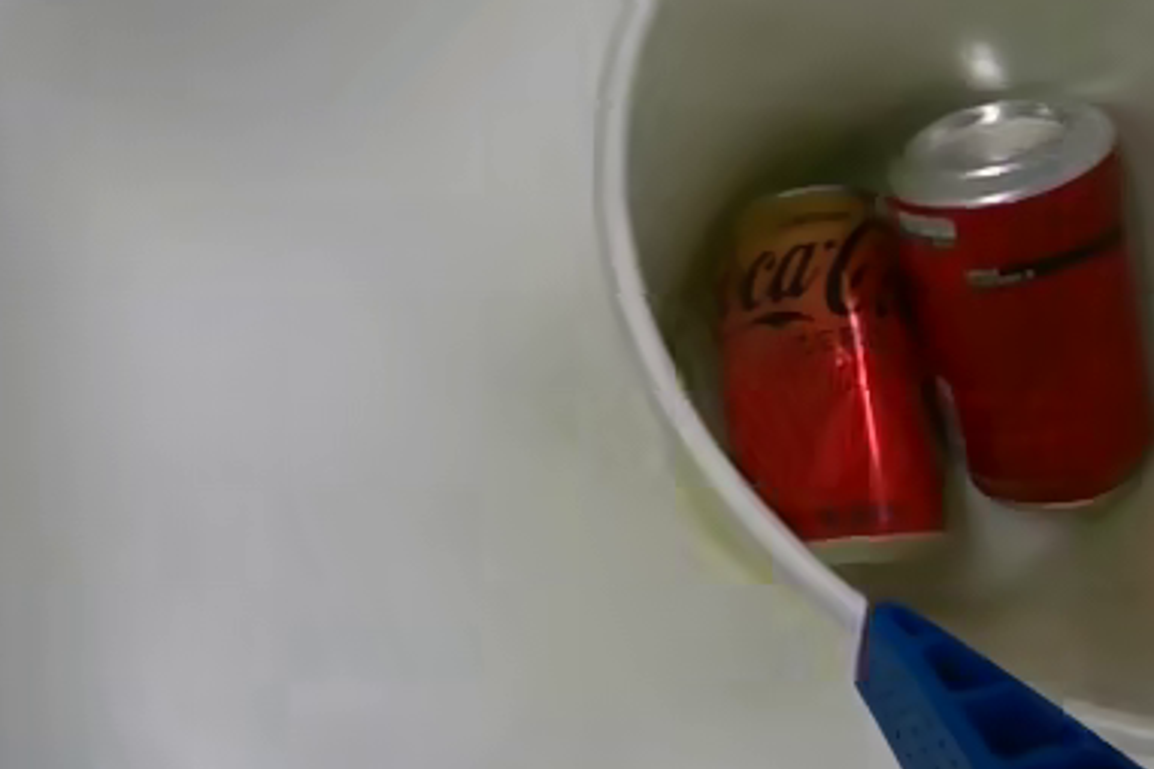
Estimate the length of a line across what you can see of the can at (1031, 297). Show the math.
Physical size ~ 13.2 cm
Opposite edges: (985, 102), (1081, 503)
Apparent size = sqrt((1081 - 985)**2 + (503 - 102)**2) = 412 px
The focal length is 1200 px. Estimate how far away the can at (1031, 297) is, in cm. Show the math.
Distance from the camera = focal length * physical size / apparent size = 1200 * 13.2 / 412 = 38.4 cm
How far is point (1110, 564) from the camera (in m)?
0.385
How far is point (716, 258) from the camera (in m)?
0.412
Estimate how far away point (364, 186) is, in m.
0.490
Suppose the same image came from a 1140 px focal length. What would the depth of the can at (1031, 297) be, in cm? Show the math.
Distance from the camera = focal length * physical size / apparent size = 1140 * 13.2 / 412 = 36.5 cm
